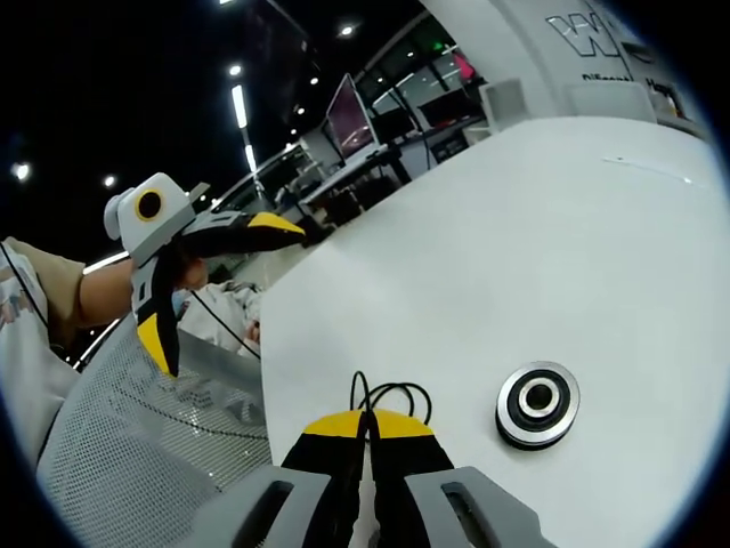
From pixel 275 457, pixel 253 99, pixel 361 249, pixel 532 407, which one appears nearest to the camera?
pixel 532 407

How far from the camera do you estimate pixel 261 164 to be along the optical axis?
150.00 inches

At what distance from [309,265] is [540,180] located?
42.5cm

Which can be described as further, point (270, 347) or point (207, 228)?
point (270, 347)

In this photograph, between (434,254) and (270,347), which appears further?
(270,347)

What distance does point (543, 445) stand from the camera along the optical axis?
7.0 cm

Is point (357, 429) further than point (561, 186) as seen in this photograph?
No

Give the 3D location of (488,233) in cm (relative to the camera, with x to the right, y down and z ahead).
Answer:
(12.8, -5.9, 22.9)

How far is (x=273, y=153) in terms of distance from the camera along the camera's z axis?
3797mm

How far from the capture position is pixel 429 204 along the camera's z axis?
37.1 centimetres

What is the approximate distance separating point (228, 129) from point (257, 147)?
0.973 meters

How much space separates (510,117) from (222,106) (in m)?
3.003

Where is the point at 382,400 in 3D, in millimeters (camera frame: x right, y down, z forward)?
(10, 75, 152)

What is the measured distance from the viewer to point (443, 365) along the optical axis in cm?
14.8

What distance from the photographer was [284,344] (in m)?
0.280

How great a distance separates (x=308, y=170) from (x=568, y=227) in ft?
11.437

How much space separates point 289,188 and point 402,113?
5.777ft

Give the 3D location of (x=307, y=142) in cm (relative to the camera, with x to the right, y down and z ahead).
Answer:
(-114.7, -278.7, 386.1)

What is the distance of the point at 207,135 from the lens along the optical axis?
217.8cm

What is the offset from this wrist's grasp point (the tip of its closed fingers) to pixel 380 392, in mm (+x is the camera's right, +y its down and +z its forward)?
(5, 10, 33)

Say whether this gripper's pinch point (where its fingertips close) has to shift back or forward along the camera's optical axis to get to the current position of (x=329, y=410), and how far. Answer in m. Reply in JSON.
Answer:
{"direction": "forward", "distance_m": 0.042}

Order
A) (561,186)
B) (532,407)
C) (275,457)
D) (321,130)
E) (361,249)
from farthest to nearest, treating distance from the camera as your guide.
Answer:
(321,130)
(361,249)
(561,186)
(275,457)
(532,407)

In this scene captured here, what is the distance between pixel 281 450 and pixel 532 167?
1.623ft

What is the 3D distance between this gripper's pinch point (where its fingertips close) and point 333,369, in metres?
0.083

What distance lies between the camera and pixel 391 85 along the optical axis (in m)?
2.726

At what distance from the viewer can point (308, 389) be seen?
196 mm

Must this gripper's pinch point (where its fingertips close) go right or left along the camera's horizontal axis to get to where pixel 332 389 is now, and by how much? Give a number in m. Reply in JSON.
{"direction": "left", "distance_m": 0.033}
